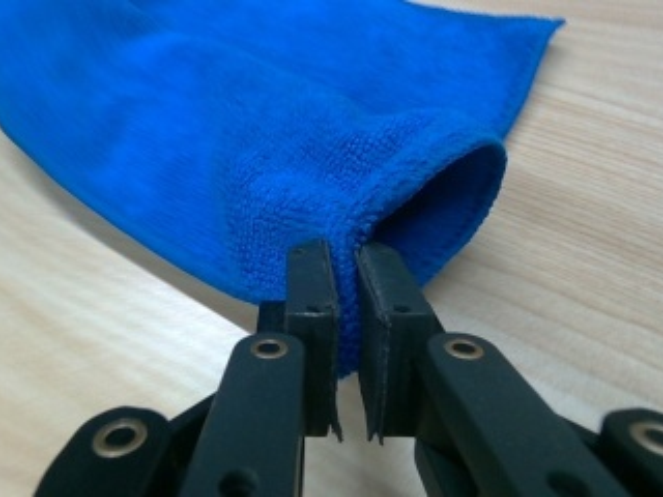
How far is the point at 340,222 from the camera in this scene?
11.0cm

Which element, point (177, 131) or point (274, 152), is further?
point (177, 131)

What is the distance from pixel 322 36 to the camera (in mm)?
206

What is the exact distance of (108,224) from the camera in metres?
0.159

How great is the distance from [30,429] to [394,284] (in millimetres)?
113

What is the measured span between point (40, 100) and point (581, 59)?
0.226m

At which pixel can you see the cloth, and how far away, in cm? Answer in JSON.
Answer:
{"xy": [222, 125], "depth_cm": 16.6}

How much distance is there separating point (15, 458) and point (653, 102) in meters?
0.235

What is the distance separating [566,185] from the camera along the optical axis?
0.151 metres

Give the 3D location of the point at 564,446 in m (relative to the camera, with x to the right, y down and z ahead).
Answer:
(0.025, 0.022, 0.051)

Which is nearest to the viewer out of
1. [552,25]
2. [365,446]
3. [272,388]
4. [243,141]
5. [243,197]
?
[272,388]

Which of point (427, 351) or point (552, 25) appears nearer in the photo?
point (427, 351)

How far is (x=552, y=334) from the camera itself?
0.125 meters

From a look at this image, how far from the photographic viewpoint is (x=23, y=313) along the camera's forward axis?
142 millimetres

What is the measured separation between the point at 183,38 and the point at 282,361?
7.45 inches

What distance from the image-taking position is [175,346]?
132 millimetres

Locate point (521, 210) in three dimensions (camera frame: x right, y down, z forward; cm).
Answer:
(6.0, -1.2, 14.8)

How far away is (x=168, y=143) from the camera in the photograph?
0.554 ft
